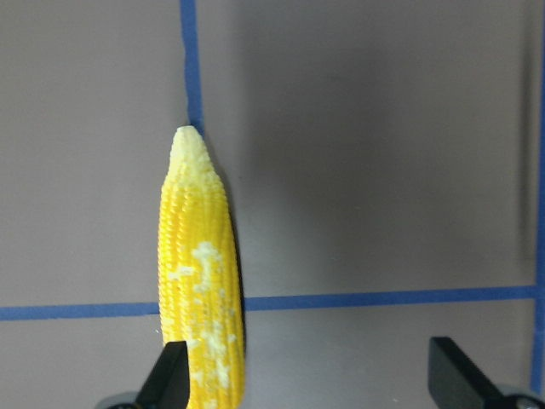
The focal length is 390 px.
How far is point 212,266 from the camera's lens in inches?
9.30

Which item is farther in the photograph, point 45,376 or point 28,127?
point 45,376

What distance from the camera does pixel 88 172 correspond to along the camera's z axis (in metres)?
0.27

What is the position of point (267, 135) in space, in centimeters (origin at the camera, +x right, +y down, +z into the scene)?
(-0.5, -4.8, 26.7)

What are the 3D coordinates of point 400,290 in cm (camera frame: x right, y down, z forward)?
(9.1, 6.1, 28.6)

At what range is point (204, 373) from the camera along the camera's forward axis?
240 millimetres

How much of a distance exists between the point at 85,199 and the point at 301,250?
0.501 ft

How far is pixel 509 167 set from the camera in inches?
10.83

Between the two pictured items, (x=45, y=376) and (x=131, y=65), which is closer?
(x=131, y=65)

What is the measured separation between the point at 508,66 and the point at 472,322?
18.2cm

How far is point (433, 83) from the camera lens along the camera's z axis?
0.869 ft

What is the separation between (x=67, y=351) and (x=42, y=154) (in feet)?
0.47

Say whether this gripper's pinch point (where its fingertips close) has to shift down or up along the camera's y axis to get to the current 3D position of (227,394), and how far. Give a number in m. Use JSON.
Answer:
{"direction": "down", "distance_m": 0.060}

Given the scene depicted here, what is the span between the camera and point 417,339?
29.1 cm

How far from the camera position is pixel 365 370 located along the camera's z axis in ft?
0.96

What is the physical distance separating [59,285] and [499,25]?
34.9 centimetres

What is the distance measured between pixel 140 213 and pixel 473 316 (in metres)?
0.25

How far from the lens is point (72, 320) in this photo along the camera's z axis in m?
0.28

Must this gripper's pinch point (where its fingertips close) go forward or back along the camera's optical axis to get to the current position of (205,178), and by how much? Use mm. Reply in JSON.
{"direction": "forward", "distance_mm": 77}

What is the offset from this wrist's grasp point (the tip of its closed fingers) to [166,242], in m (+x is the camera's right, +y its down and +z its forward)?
(-0.077, -0.036, 0.076)

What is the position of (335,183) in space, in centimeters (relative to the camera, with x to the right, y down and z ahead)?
(4.2, -1.6, 27.3)

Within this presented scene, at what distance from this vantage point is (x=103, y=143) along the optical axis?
26.5 cm

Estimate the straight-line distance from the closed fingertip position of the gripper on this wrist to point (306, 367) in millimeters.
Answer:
146

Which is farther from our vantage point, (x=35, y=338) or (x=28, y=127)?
(x=35, y=338)

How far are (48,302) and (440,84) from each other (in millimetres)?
311
